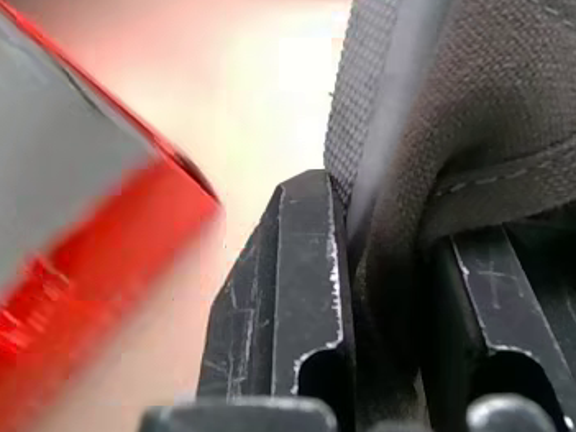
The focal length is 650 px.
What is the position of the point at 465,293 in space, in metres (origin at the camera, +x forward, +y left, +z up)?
(0.063, -0.017, -0.007)

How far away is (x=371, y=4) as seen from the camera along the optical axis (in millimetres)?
72

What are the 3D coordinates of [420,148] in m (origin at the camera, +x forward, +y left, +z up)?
(0.066, -0.014, 0.007)

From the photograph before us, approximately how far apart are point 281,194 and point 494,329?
31 millimetres

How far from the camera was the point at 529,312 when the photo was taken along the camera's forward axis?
0.199 feet

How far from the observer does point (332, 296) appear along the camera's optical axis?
63mm

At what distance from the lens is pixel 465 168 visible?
6.8cm

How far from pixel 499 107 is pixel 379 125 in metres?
0.013

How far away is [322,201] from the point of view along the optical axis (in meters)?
0.076

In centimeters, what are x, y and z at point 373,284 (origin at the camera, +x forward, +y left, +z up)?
(7.3, -1.0, -0.8)

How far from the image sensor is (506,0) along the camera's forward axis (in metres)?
0.063

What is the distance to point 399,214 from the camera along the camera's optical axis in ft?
0.226

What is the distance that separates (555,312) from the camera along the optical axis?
6.1cm

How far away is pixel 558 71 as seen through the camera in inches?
2.50
